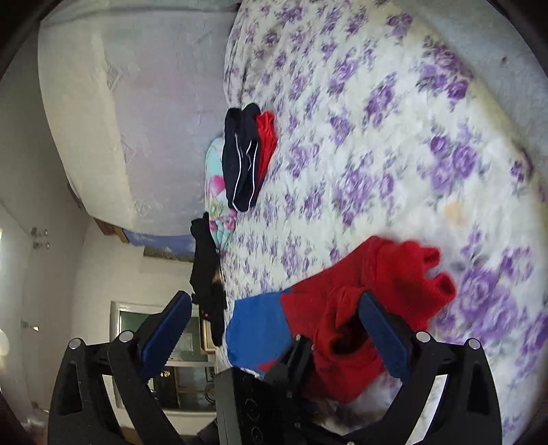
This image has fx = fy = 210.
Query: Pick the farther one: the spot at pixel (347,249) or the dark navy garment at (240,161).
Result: The dark navy garment at (240,161)
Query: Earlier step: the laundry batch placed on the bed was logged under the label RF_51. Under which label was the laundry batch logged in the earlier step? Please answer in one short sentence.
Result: The laundry batch was logged under the label RF_51.
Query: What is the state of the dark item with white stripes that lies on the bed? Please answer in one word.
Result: Folded
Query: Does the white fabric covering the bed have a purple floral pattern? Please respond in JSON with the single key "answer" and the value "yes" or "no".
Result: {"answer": "yes"}
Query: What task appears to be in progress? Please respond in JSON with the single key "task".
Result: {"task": "handling and tidying clothes on a bed"}
